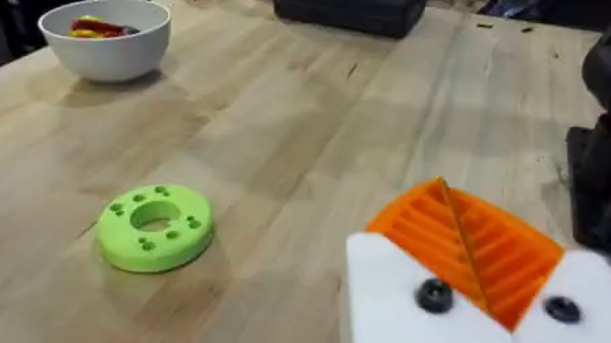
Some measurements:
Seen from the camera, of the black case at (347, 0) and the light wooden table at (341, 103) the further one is the black case.
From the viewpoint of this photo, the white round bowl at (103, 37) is 61.6 cm away.
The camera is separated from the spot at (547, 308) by 10.9 cm.
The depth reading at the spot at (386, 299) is 11.1 cm.
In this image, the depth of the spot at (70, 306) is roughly 35.0 cm.
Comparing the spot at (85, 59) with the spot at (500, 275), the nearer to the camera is the spot at (500, 275).
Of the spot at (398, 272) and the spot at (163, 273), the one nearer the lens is the spot at (398, 272).
